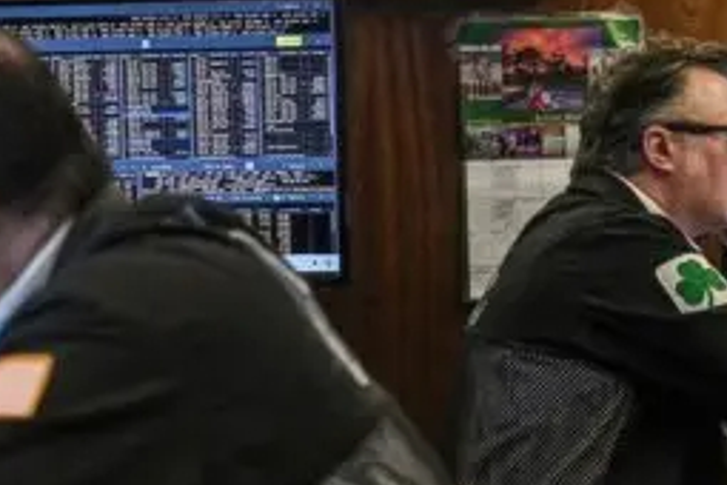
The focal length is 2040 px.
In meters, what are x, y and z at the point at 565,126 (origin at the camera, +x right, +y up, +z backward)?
(0.39, 0.23, -3.99)

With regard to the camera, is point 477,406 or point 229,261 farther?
point 477,406

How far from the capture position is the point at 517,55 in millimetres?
3999

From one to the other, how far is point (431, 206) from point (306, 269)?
13.2 inches

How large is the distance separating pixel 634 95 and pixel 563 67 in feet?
2.98

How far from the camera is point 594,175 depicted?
3062mm

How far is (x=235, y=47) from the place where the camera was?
3.81m

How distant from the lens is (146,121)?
151 inches

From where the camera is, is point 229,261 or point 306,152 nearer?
point 229,261

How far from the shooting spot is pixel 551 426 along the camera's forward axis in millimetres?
2857

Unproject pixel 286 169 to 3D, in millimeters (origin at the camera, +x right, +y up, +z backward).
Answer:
(-145, 137, -3838)

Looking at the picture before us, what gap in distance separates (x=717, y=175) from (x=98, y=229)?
1.64m

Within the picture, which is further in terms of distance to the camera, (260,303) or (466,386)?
(466,386)

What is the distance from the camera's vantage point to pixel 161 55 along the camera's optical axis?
3815mm

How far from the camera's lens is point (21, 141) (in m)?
1.65

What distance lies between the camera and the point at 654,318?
2819 mm

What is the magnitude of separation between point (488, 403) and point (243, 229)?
1.29 meters

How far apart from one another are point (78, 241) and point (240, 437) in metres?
0.24

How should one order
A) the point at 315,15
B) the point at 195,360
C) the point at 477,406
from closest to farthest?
1. the point at 195,360
2. the point at 477,406
3. the point at 315,15

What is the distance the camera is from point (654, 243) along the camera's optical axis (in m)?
2.87

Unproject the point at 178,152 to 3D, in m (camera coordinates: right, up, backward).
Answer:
(-0.35, 0.17, -3.86)

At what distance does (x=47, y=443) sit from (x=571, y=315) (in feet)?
4.97

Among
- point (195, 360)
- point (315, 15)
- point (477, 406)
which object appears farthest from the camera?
point (315, 15)
